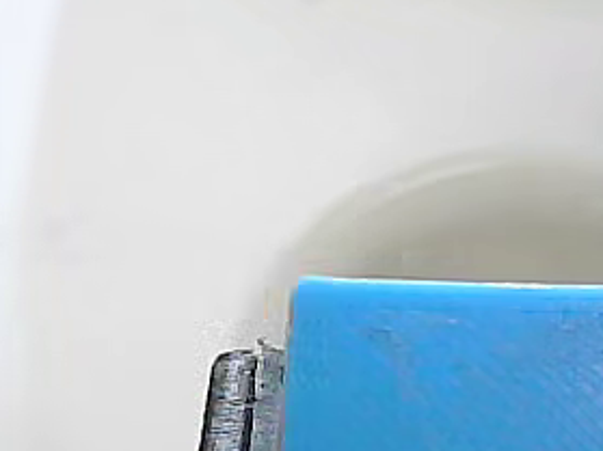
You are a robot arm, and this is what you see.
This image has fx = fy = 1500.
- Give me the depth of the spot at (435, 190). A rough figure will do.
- ~39 centimetres
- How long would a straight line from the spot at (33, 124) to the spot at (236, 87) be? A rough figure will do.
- ~6 centimetres
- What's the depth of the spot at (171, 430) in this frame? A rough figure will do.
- ~36 centimetres
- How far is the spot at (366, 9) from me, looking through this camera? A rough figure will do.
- ~41 centimetres
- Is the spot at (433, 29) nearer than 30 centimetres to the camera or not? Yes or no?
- no
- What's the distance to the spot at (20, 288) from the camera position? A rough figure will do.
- ~38 centimetres
